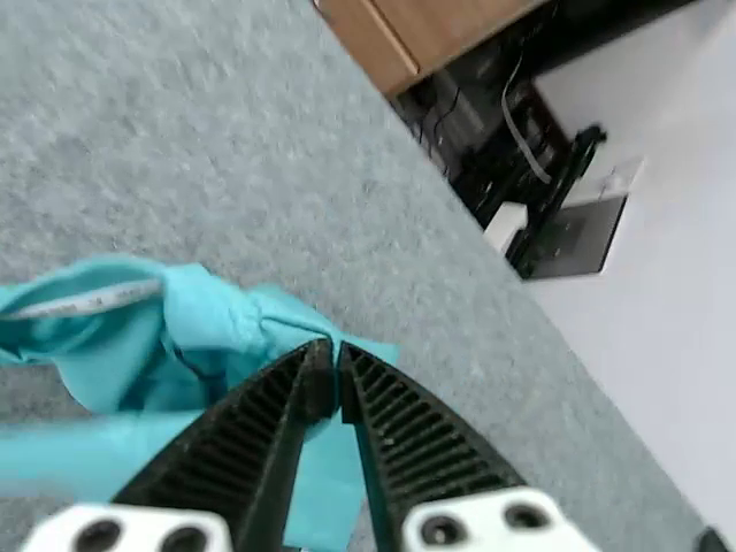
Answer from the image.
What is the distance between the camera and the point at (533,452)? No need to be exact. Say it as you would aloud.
Forty-six centimetres.
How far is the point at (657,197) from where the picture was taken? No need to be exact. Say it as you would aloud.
One hundred six centimetres.
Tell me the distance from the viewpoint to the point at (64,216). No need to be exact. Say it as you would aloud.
Thirty centimetres.
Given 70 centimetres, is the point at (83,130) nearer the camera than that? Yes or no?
Yes.
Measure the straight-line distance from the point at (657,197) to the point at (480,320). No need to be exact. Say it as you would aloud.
Eighty centimetres.
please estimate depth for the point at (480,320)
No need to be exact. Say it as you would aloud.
Forty-six centimetres.
